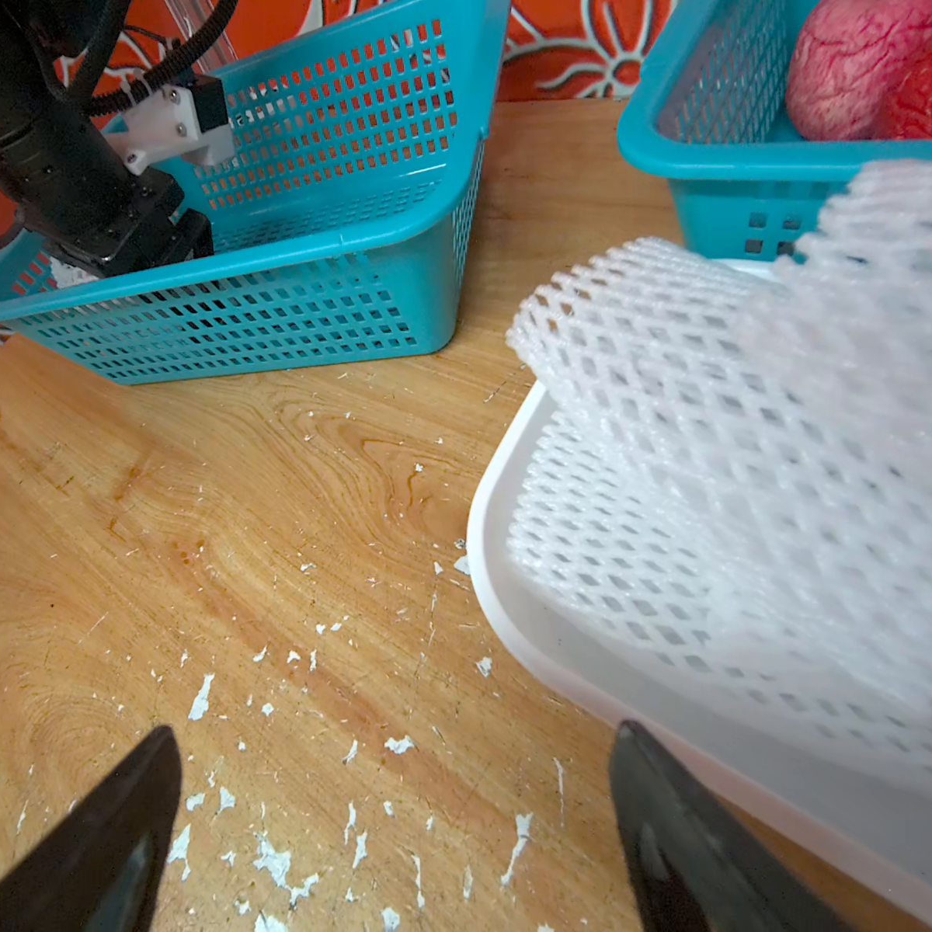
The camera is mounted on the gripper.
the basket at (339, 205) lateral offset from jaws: Left by 0.056 m
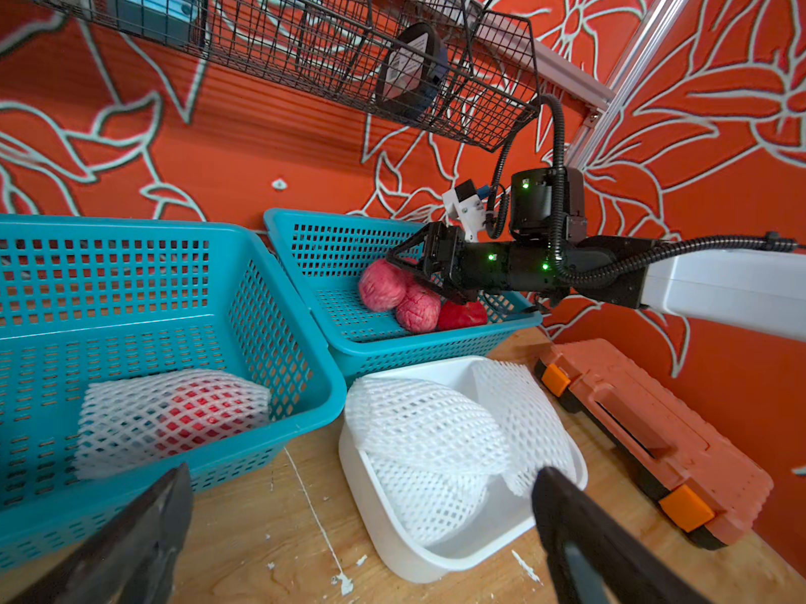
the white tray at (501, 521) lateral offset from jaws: Right by 0.113 m
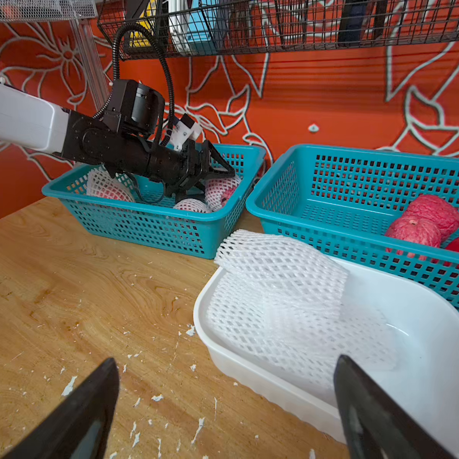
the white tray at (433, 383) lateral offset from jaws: Right by 0.197 m
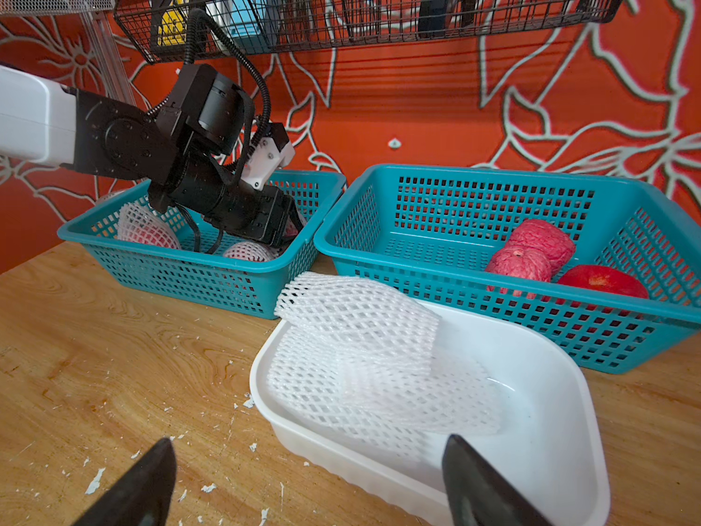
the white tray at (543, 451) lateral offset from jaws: Right by 0.183 m
